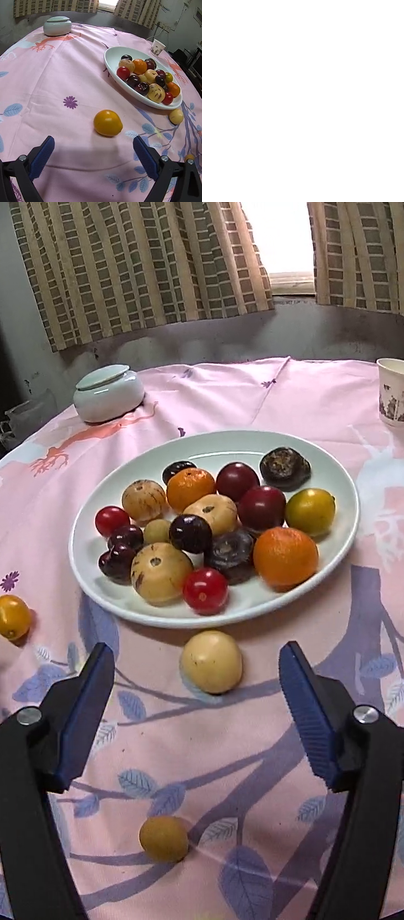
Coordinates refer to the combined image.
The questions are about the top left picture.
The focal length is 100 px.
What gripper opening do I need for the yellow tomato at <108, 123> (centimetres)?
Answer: 3.9 cm.
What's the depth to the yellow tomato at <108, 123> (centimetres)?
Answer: 13.7 cm.
